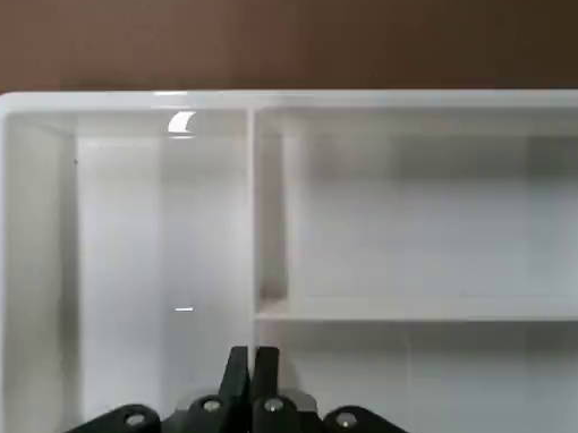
How much distance separates the camera from pixel (387, 295)?
17.2 centimeters
At what distance from the camera does pixel (560, 272) appear?
17.3 centimeters
Tell me how far it is between pixel (560, 272) and pixel (83, 45).
21.0 centimeters
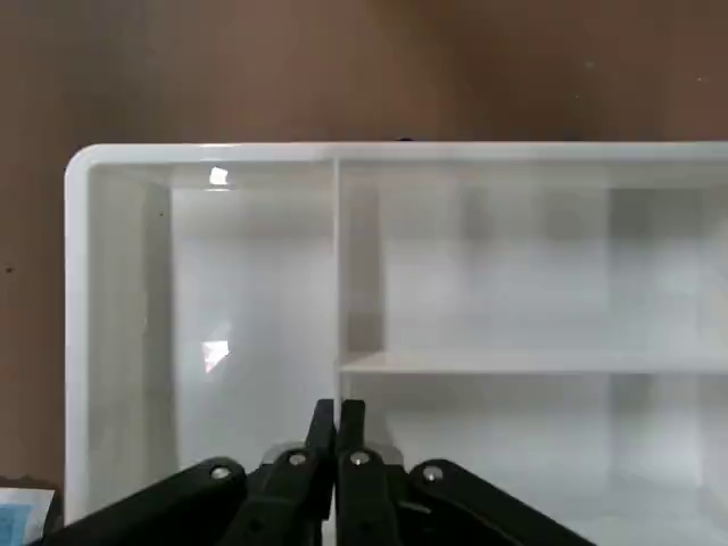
How much distance separates the camera from pixel (66, 23)?
29.6 centimeters
At what distance from the camera does pixel (380, 112) appear?
31.3 centimeters
Tell me how far it is between pixel (380, 112) and pixel (592, 473).
25.4 centimeters
